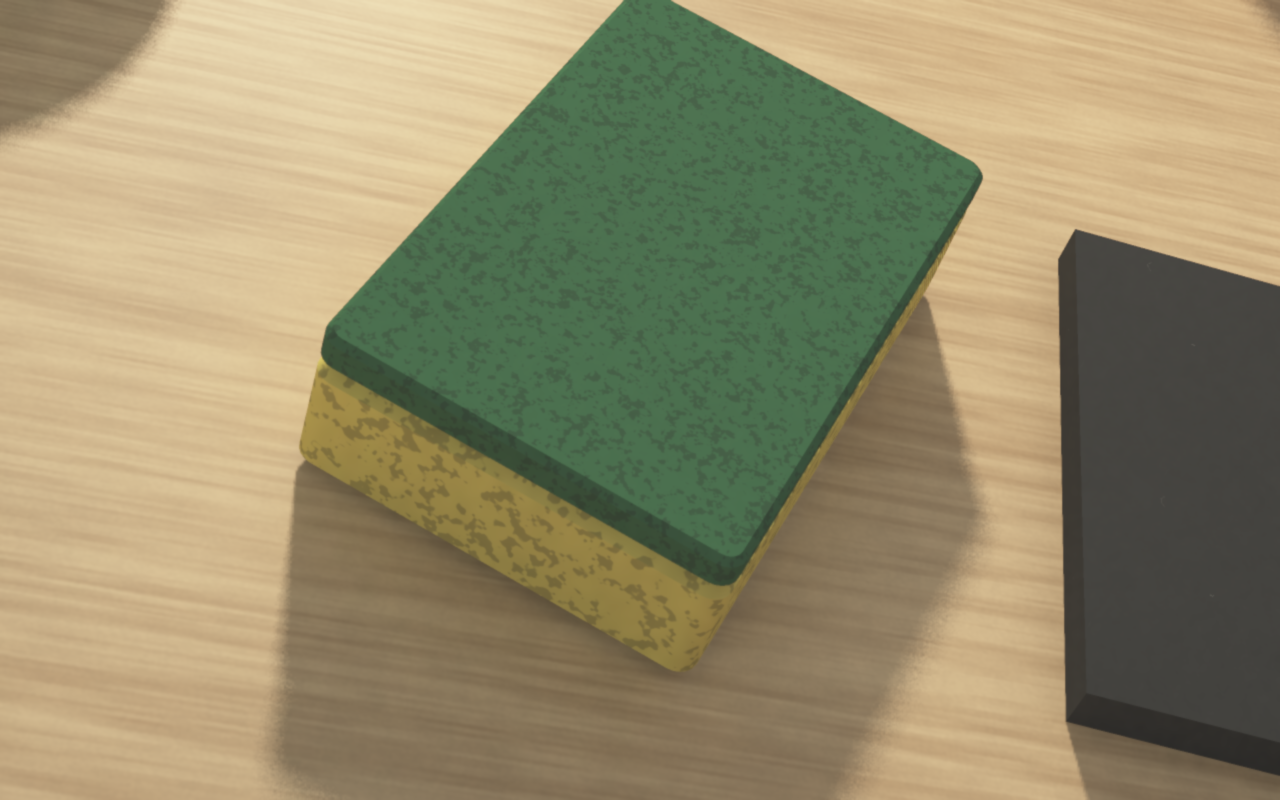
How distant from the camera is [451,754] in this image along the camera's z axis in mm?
288

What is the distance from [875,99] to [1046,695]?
0.404 feet

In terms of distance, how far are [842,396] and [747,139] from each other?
0.050 m

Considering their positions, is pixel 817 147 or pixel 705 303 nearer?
pixel 705 303

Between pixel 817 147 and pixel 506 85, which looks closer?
pixel 817 147

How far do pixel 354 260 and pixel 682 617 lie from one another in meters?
0.082

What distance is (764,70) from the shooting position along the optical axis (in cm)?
35.0

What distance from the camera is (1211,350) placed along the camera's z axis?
364mm

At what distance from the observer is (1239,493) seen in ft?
1.131

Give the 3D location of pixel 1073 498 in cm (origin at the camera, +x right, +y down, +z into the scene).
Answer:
(6.5, 1.5, 33.9)

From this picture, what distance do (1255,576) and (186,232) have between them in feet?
0.544

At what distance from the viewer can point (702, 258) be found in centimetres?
31.9

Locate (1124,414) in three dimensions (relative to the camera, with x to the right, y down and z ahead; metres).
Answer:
(0.075, 0.002, 0.349)

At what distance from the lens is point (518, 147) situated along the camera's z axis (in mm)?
324

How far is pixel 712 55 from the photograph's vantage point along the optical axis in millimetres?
349

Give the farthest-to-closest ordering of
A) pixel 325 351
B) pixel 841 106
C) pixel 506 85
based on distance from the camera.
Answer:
pixel 506 85, pixel 841 106, pixel 325 351

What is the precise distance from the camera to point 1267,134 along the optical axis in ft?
1.376

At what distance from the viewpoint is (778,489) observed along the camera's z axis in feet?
0.966

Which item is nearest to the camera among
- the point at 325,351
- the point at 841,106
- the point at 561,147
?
the point at 325,351

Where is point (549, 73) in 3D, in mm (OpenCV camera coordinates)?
(-15, -55, 378)

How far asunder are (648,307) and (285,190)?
0.068 metres

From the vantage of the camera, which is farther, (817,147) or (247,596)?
(817,147)

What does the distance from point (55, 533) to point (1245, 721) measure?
0.164 meters
